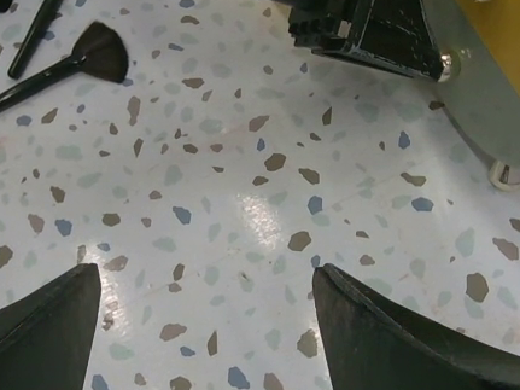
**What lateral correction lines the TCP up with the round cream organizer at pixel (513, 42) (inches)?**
6.7 in right

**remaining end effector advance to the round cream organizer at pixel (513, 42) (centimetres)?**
15.9 cm

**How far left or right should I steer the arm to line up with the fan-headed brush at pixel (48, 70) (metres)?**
0.151 m left

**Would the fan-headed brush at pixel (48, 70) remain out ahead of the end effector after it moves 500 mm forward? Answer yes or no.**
no

